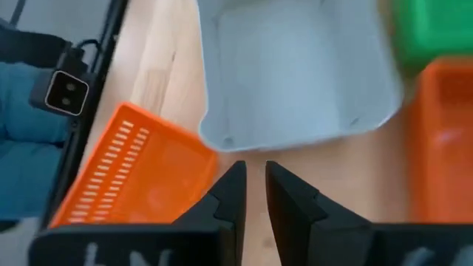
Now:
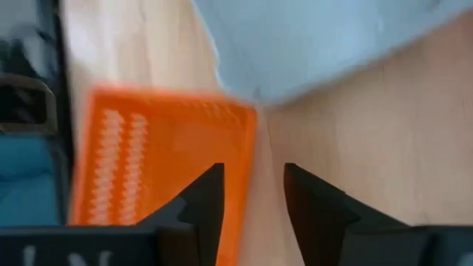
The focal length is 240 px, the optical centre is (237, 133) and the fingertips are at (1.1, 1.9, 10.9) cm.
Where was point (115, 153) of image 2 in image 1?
[119, 148]
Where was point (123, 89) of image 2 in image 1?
[141, 111]
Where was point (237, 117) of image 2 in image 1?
[204, 154]
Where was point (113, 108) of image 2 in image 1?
[129, 118]
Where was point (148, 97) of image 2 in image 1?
[155, 120]
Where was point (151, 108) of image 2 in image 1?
[154, 129]
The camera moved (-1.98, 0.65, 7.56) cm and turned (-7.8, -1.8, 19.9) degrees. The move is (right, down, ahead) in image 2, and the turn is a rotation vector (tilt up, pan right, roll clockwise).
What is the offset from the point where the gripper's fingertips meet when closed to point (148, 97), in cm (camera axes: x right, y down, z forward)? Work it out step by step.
In image 1: (155, 120)
Lens distortion: small
With the camera's turn undone = (155, 120) rotated by (7.8, 1.8, -19.9) degrees = (157, 115)
Parallax in y = 115 - 97 = 18 px
Pixels from centre = 115 - 133 = -18 px
Depth = (focal length * move down - pixels from centre * move ahead) / parallax = (240 * 0.65 - (-18) * 7.56) / 18 = (156 - (-136.08)) / 18 = 292.08 / 18 = 16.2 cm
Right of the camera = (x - centre x) * depth / focal length = (148 - 237) * 16.2 / 240 = -6.0 cm
Down from the camera = (y - centre y) * depth / focal length = (97 - 133) * 16.2 / 240 = -2.4 cm
From the fingertips = (right, down, depth) - fingertips = (-6.0, -2.4, 16.2) - (1.1, 1.9, 10.9) = (-7.1, -4.3, 5.3) cm
Would the fingertips close on that exact spot? no
